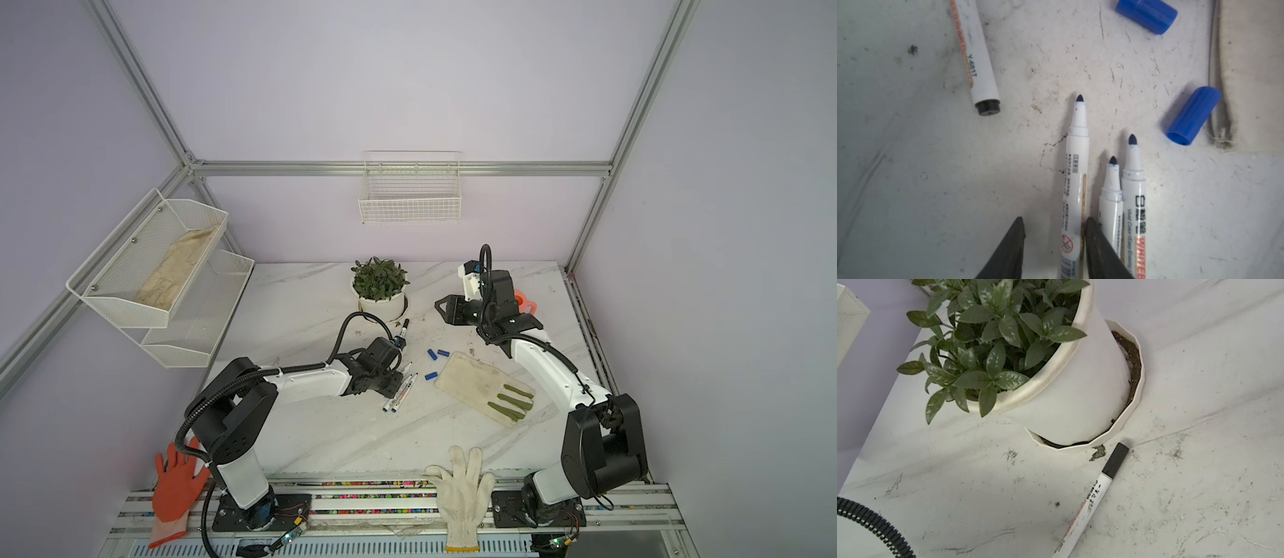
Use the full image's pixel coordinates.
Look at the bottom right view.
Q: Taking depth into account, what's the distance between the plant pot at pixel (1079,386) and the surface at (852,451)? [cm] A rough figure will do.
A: Estimated: 61 cm.
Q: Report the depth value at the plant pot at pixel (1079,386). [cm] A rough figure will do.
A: Approximately 28 cm.
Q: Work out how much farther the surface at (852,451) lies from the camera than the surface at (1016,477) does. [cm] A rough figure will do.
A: Looks like 27 cm.
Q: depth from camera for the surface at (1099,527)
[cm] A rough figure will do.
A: Roughly 33 cm from the viewpoint.
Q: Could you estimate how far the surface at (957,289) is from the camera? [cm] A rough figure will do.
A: It's 24 cm away.
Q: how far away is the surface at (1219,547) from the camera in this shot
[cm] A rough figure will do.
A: 27 cm.
